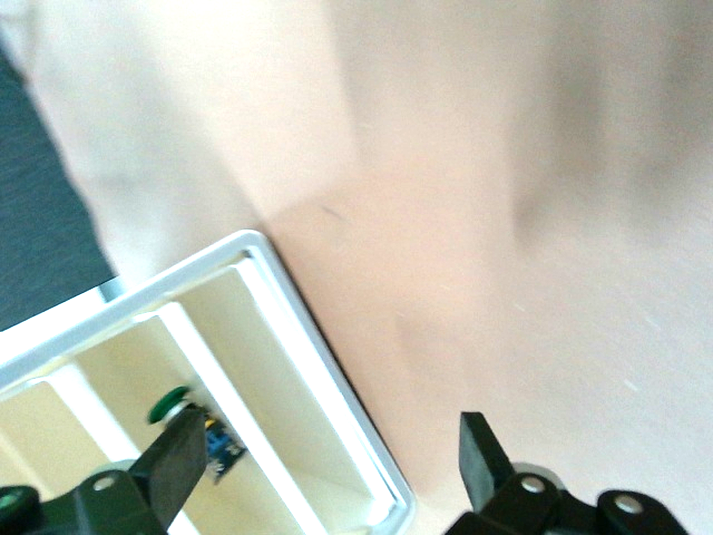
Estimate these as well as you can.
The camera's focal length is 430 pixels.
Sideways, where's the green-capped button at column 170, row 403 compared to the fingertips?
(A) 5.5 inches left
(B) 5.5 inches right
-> (A) 5.5 inches left
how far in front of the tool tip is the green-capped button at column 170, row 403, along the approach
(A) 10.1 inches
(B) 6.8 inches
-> (B) 6.8 inches
